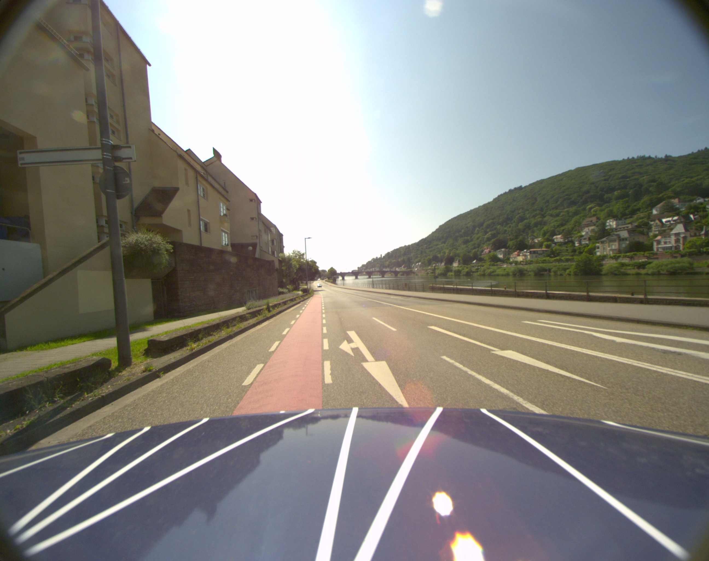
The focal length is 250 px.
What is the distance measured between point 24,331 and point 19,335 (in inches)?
5.4

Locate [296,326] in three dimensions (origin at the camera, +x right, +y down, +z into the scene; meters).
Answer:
(-2.37, 1.72, 9.96)

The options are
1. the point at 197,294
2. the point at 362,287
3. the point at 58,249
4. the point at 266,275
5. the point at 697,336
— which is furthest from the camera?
the point at 362,287

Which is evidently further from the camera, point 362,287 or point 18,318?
point 362,287

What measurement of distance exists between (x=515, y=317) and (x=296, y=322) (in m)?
9.69

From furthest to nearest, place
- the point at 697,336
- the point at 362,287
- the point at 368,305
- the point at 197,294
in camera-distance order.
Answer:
the point at 362,287, the point at 368,305, the point at 197,294, the point at 697,336

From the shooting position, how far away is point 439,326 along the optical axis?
939cm

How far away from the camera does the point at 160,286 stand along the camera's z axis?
454 inches

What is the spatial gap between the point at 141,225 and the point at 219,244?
334 inches

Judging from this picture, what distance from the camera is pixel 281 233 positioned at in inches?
2573

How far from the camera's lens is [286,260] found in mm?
42880

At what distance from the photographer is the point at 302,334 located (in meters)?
8.29

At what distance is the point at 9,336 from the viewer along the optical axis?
5.71 m

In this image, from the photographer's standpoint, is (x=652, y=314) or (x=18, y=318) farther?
(x=652, y=314)

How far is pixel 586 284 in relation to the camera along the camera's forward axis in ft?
40.8

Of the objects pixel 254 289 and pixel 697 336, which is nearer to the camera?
pixel 697 336

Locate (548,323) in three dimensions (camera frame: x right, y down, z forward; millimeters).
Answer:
(7373, 1534, 9526)

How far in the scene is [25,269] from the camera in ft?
22.6

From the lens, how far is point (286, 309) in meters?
15.4

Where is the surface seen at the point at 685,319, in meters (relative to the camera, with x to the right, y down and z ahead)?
(10.81, 1.18, 8.18)

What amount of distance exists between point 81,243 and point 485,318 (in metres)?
15.8

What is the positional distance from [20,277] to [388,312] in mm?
13091

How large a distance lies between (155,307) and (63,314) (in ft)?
13.6
